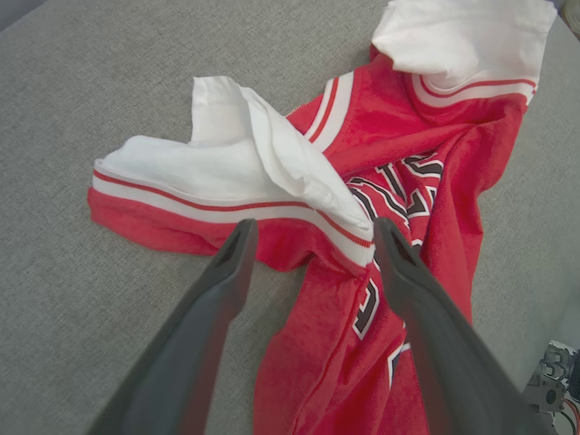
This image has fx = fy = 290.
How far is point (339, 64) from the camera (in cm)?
22.7
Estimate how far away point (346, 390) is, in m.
0.151
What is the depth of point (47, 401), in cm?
14.8
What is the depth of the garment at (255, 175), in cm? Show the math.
Physical size ≈ 23.5 cm
Edge pixels: (129, 139), (480, 240)
Size in pixels = √((480 − 129)² + (240 − 139)²) = 365 px
Depth = focal length × physical size ÷ size in pixels = 290 × 23.5 ÷ 365 = 18.7 cm
